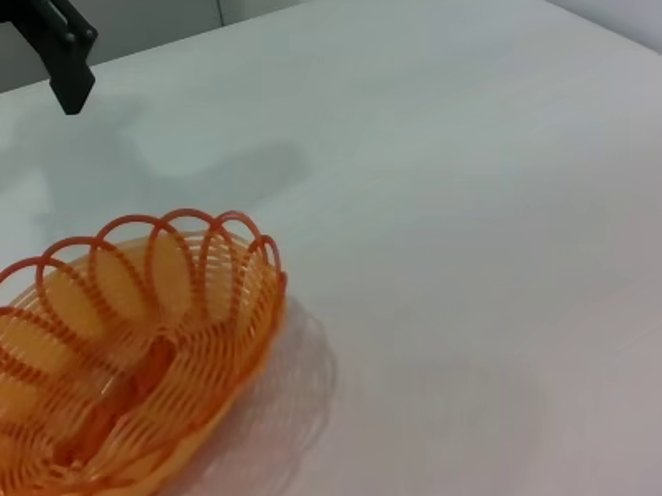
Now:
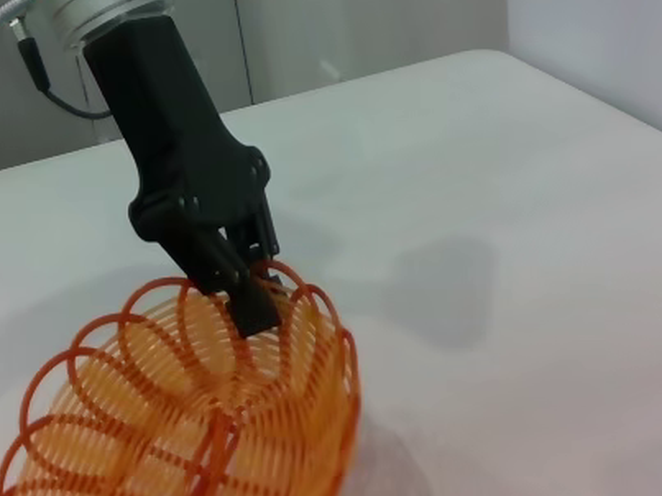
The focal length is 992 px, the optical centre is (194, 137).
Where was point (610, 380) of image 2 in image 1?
[562, 271]
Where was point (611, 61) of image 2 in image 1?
out of view
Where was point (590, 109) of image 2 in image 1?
[548, 15]
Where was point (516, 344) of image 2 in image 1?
[472, 242]
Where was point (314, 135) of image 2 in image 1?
[277, 54]
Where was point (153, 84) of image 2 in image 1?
moved
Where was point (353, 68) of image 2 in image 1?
out of view
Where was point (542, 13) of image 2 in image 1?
out of view
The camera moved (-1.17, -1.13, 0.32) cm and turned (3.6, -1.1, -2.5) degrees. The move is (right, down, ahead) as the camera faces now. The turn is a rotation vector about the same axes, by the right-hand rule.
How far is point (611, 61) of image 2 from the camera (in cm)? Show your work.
Match in image 1: out of view, so can't triangulate
Depth ≈ 72.2 cm
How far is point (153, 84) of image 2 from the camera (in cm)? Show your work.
Match in image 1: it moved, so can't triangulate
Depth ≈ 40.8 cm
